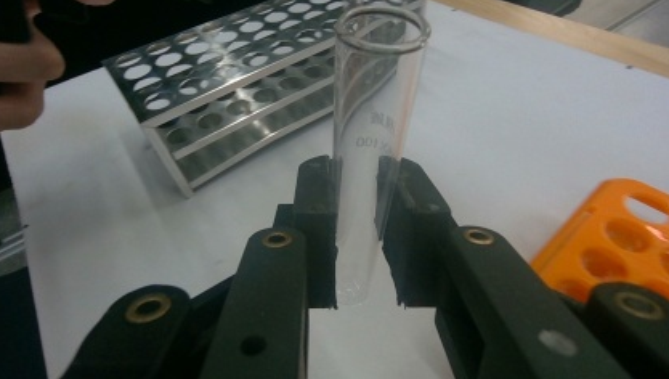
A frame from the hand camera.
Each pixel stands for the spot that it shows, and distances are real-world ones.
* **distance from pixel <430, 232> to pixel <210, 248>:** 7.4 inches
* **estimated depth of pixel <84, 203>:** 10.6 inches
* **real distance pixel <267, 138> to pixel <125, 132>:** 5.9 inches
